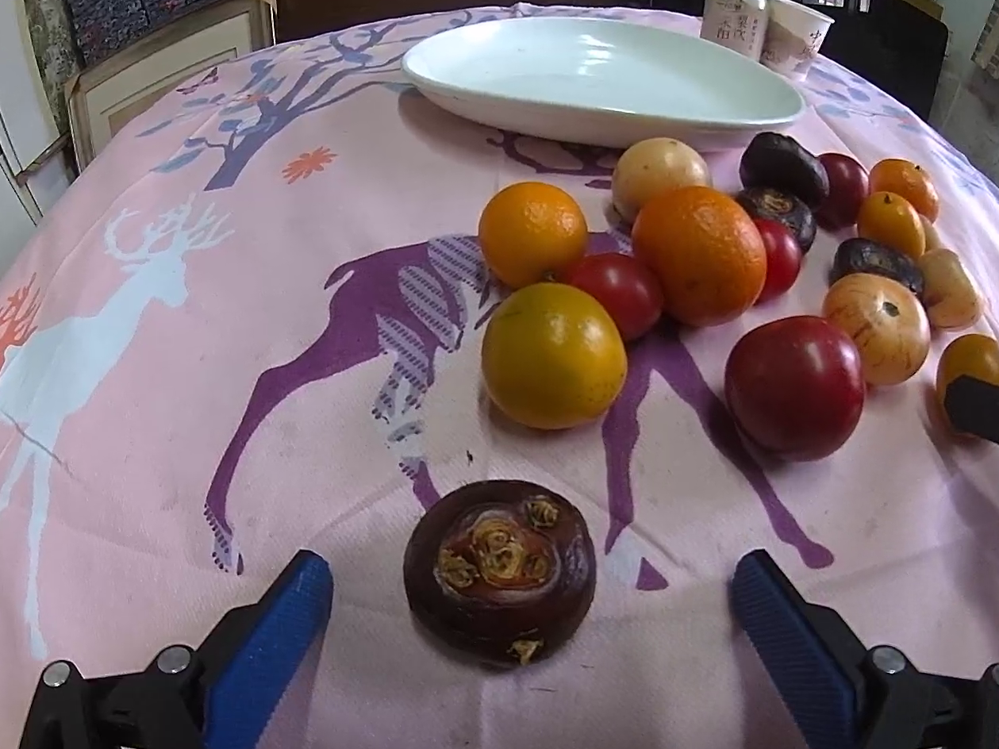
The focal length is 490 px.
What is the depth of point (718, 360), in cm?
15.1
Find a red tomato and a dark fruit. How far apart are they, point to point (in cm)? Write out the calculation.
Red tomato: at (620, 280), depth ~ 13.6 cm
Dark fruit: at (501, 559), depth ~ 9.5 cm
Difference in the image plane ~ 7.6 cm
Depth difference = 13.6 - 9.5 = 4.1 cm
Total distance = sqrt(difference in the image plane**2 + depth difference**2) = sqrt(7.6**2 + 4.1**2) = 8.6 cm
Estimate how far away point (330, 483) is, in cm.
12.5
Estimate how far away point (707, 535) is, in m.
0.119
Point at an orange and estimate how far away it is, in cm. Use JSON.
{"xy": [705, 248], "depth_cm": 13.0}
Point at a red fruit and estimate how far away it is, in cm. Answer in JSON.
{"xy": [793, 377], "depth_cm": 10.9}
